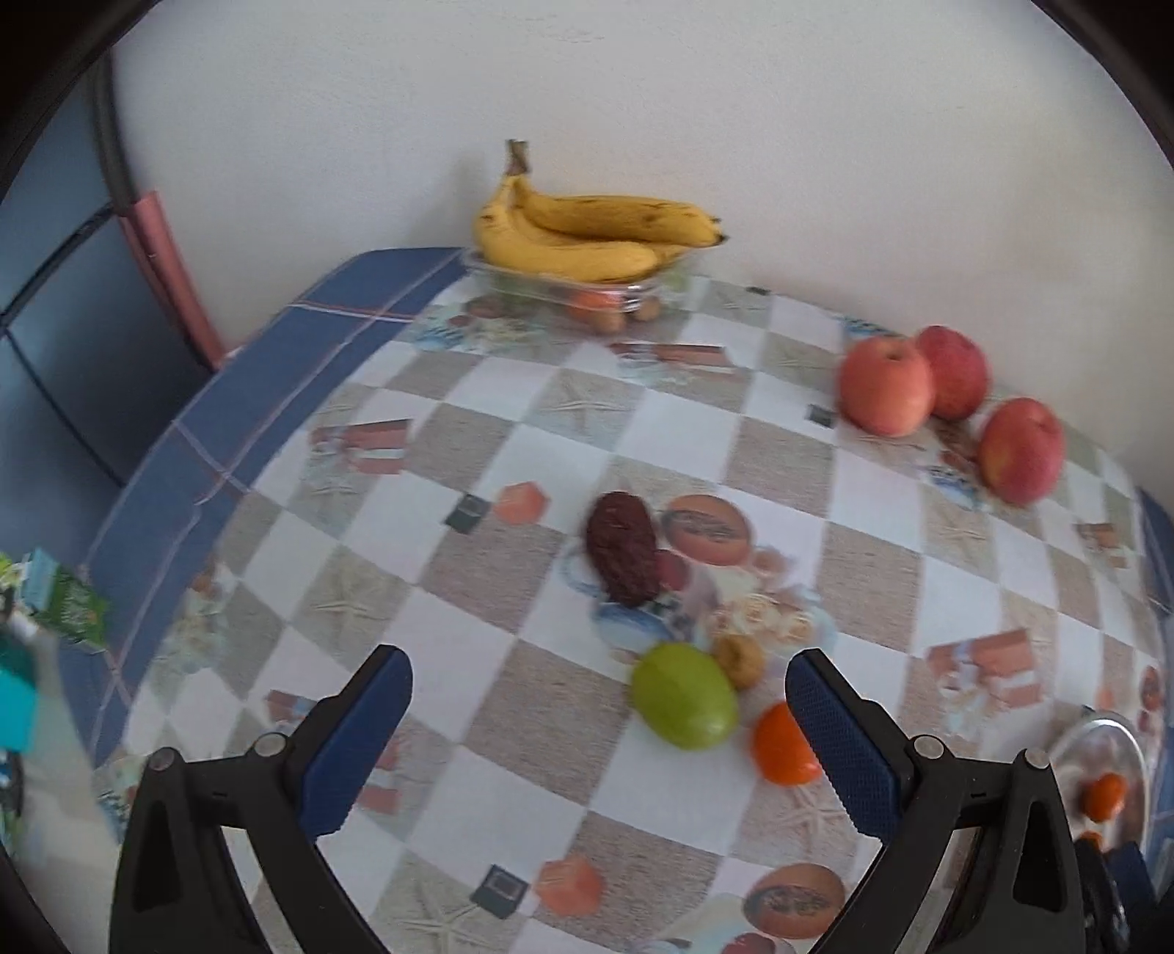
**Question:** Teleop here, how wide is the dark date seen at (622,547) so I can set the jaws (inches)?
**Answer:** 1.3 in.

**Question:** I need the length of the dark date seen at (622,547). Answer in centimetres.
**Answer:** 5.7 cm.

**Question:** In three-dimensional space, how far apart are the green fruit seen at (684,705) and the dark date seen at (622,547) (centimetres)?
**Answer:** 7.8 cm.

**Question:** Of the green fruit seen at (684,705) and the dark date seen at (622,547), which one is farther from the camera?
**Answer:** The dark date.

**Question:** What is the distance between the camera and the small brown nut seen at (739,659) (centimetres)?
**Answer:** 18.1 cm.

